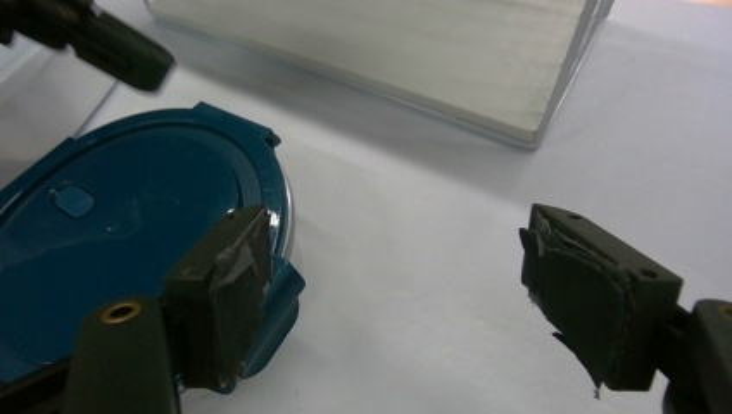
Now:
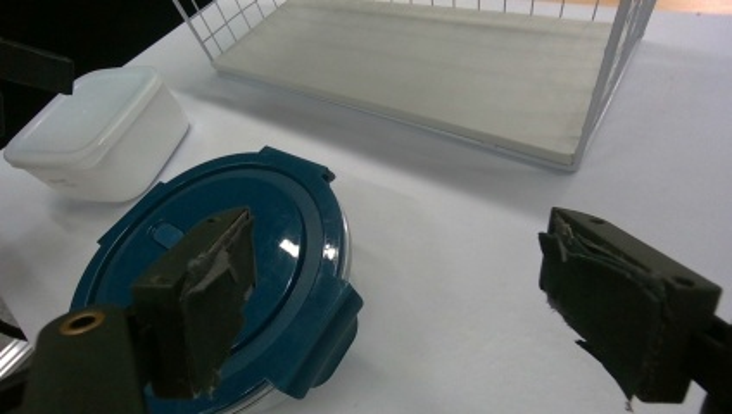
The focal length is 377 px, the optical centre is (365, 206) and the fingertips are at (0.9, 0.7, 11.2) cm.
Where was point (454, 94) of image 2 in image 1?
[416, 60]
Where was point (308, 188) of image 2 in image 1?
[247, 152]
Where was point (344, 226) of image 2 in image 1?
[287, 197]
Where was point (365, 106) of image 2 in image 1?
[317, 66]
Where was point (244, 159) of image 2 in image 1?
[173, 116]
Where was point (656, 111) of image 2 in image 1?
[617, 92]
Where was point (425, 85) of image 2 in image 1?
[385, 48]
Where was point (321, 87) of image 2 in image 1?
[270, 42]
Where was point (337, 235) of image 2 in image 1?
[278, 206]
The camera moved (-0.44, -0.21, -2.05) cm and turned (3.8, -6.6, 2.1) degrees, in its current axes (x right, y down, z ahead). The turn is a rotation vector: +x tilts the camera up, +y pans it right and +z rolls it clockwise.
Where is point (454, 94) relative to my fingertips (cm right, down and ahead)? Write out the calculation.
In image 1: (416, 60)
Lens distortion: small
Without the rotation = (416, 60) rotated by (-3.8, 6.6, -2.1) degrees = (454, 83)
Disparity in y = 83 - 94 = -11 px
Pixels from centre = 83 - 206 = -123 px
Depth = (focal length · move down - pixels from centre · move ahead) / disparity = (377 · (-0.21) - (-123) · (-2.05)) / (-11) = (-79.17 - 252.15) / (-11) = -331.32 / (-11) = 30.1 cm
Right of the camera = (x - centre x) · depth / focal length = (454 - 365) · 30.1 / 377 = 7.1 cm
Down from the camera = (y - centre y) · depth / focal length = (94 - 206) · 30.1 / 377 = -8.9 cm
From the fingertips = (right, down, depth) - fingertips = (7.1, -8.9, 30.1) - (0.9, 0.7, 11.2) = (6.2, -9.6, 18.9) cm
Would closing now pinch that exact spot? no
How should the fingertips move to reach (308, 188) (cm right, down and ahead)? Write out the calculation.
In image 1: (247, 152)
Lens distortion: small
Without the rotation = (247, 152) rotated by (-3.8, 6.6, -2.1) degrees = (292, 182)
Disparity in x = 292 - 308 = -16 px
Pixels from centre = 292 - 365 = -73 px
Depth = (focal length · move right - pixels from centre · move ahead) / disparity = (377 · (-0.44) - (-73) · (-2.05)) / (-16) = (-165.88 - 149.65) / (-16) = -315.53 / (-16) = 19.7 cm
Right of the camera = (x - centre x) · depth / focal length = (308 - 365) · 19.7 / 377 = -3.0 cm
Down from the camera = (y - centre y) · depth / focal length = (188 - 206) · 19.7 / 377 = -0.9 cm
From the fingertips = (right, down, depth) - fingertips = (-3.0, -0.9, 19.7) - (0.9, 0.7, 11.2) = (-3.9, -1.6, 8.5) cm
Would closing now pinch that exact spot? no
